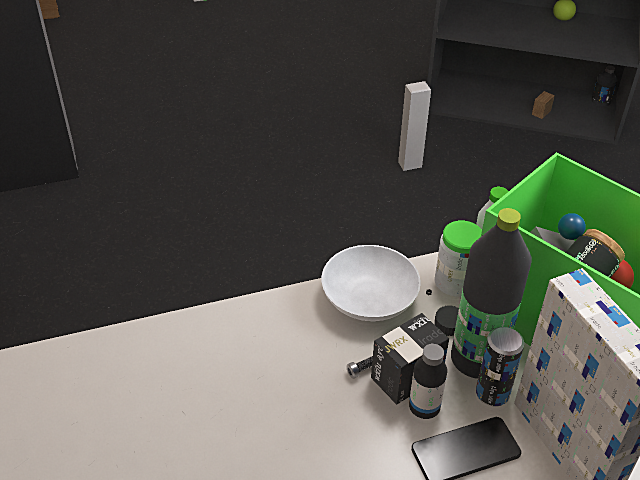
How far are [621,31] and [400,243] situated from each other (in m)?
1.096

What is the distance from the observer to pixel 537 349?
1.195m

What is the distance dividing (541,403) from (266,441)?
40.7 centimetres

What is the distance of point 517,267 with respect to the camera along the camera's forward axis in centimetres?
117.8

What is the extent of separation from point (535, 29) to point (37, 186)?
1.740 meters

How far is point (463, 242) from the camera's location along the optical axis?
1390mm

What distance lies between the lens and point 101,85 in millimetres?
3168

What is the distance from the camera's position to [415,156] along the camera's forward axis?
2.789 meters

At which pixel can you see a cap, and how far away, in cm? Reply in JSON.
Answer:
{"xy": [446, 319], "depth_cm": 140.3}

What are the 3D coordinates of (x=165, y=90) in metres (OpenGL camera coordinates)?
(-0.576, 0.557, -3.149)

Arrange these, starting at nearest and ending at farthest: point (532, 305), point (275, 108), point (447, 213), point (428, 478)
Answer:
point (428, 478)
point (532, 305)
point (447, 213)
point (275, 108)

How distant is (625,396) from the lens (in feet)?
3.386

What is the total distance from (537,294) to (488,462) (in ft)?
0.889

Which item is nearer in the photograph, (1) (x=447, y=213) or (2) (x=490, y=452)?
(2) (x=490, y=452)

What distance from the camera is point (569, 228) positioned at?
1.329m

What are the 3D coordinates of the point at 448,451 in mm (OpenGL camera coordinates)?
(188, -309, -1236)

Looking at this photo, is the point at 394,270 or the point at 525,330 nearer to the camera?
the point at 525,330

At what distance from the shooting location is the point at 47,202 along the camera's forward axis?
2.693 m
